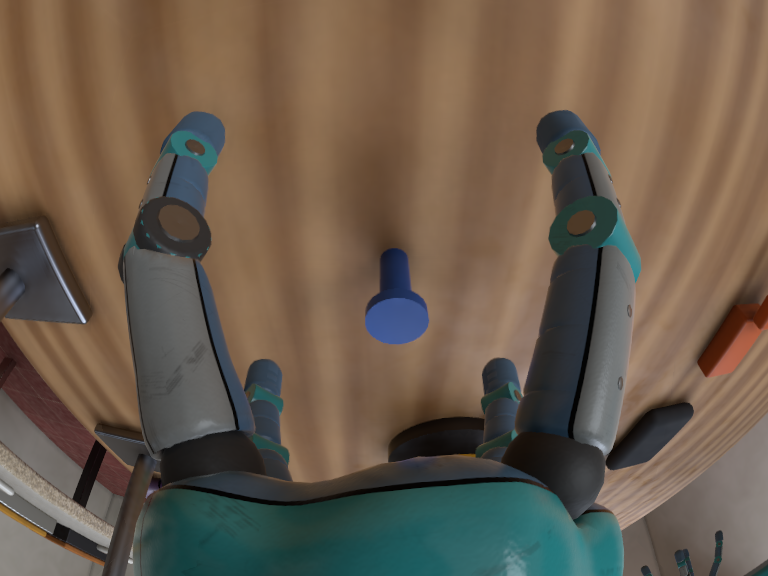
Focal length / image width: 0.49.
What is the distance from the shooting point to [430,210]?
5.63 inches

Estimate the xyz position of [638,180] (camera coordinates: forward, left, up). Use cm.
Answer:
(13.1, -11.0, 4.6)

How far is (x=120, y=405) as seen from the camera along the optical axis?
241mm

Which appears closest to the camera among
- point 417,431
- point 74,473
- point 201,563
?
point 201,563

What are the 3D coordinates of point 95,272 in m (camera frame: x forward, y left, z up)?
(0.159, 0.155, 0.008)

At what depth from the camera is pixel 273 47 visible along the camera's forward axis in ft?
0.338

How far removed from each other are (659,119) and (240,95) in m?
0.163

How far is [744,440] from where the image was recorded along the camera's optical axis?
5.720 feet

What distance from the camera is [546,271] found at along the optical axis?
162 mm

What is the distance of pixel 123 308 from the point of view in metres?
0.175

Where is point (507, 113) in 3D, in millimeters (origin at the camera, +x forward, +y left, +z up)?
(118, -44, 62)

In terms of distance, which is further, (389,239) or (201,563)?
(389,239)

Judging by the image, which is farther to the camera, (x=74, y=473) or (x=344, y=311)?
(x=74, y=473)

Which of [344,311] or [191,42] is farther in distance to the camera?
[344,311]

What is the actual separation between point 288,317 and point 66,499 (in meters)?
1.315

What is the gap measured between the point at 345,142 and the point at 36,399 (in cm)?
310.9

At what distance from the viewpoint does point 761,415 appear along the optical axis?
1.036 feet

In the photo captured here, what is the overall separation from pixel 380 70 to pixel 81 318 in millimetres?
202

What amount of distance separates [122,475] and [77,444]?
0.524m

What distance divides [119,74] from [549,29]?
158 mm

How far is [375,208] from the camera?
14.3 cm

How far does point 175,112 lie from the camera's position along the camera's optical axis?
11.4 centimetres

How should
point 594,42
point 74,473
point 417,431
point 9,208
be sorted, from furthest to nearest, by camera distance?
1. point 74,473
2. point 417,431
3. point 9,208
4. point 594,42
